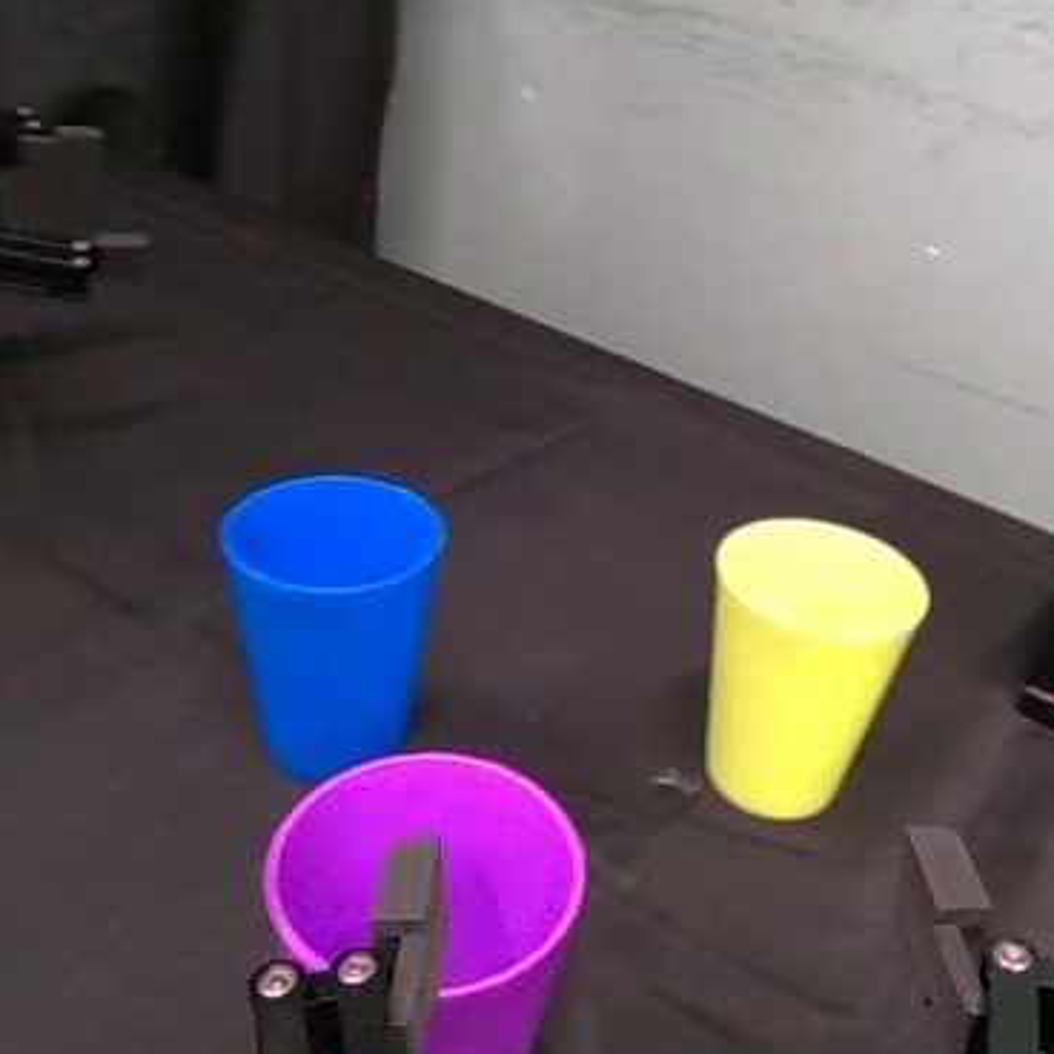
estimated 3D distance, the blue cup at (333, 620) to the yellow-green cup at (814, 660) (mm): 135
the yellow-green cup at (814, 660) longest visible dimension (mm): 95
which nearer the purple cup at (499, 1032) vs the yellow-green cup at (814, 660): purple cup
